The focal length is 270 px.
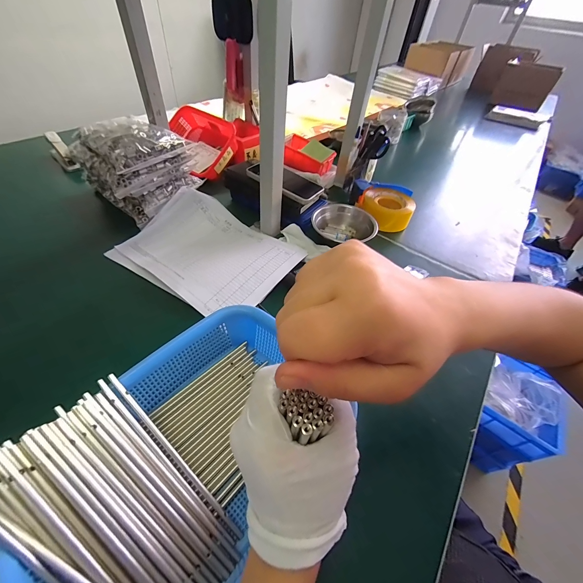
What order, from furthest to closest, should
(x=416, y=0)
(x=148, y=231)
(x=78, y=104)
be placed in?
(x=416, y=0) > (x=78, y=104) > (x=148, y=231)

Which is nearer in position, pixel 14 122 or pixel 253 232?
pixel 253 232

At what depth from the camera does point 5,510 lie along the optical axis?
0.678 ft

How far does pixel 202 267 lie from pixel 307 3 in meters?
2.214

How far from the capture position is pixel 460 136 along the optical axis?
1.839 m

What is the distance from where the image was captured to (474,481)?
88.2cm

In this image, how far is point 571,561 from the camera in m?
0.834

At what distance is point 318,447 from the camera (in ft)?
0.516

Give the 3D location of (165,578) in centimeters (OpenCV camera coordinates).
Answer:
(-10.2, 23.2, 22.3)

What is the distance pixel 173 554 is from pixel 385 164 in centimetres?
117.6

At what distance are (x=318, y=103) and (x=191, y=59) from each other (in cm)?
101.1

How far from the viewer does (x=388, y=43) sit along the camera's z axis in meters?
2.000

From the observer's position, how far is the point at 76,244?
57.7 cm

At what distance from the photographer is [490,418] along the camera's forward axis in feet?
2.518

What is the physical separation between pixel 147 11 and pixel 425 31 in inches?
68.88

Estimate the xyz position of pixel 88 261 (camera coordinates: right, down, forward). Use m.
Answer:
(-0.428, -0.064, 0.581)

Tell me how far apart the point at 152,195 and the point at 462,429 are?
24.95 inches

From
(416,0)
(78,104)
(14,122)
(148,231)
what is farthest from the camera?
(416,0)

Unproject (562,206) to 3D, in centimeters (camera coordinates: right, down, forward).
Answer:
(205.9, -64.4, 205.4)

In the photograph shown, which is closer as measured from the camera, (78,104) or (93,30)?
(93,30)

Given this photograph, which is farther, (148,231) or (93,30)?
(93,30)

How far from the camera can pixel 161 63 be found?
138.4cm

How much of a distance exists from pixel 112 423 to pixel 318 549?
0.697 ft
